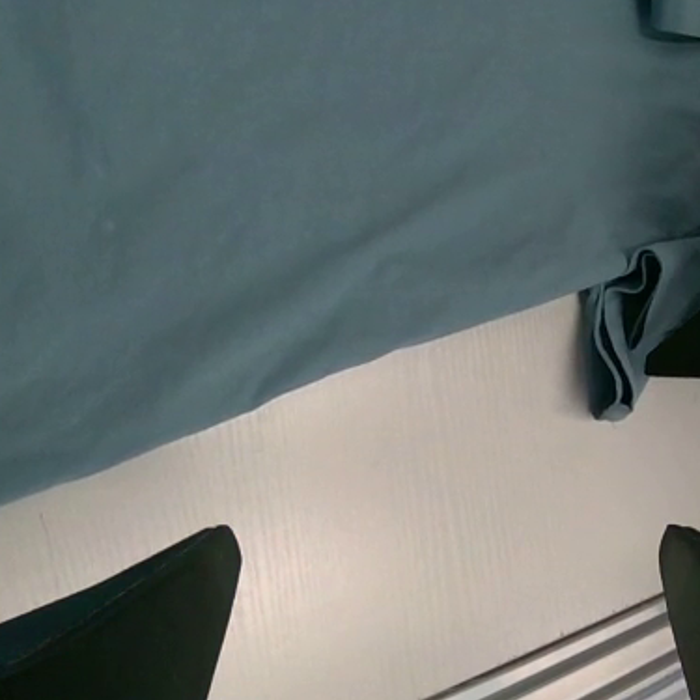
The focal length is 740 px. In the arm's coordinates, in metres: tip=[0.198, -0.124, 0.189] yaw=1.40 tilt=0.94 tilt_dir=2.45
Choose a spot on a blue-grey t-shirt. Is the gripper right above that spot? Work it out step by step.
Blue-grey t-shirt: at (148, 210)
Spot straight below the gripper: (200, 456)
Gap right in the picture ≈ -0.018 m
Gap up in the picture ≈ 0.095 m
Picture right, in the arm's axes = (cos(yaw), sin(yaw)) = (cos(1.40), sin(1.40)) = (0.170, 0.985)
Picture up, in the arm's axes = (-sin(yaw), cos(yaw)) = (-0.985, 0.170)
Move = gap right × picture right + gap up × picture up = -0.018 × (0.170, 0.985) + 0.095 × (-0.985, 0.170) = (-0.097, -0.002) m
Goal = tip + move = (0.198, -0.124) + (-0.097, -0.002) = (0.101, -0.126) m
Distance to move = √((-0.097)² + (-0.002)²) = 0.097 m
Lined up (within 0.02 m)? 0.097 ≥ 0.02, so no
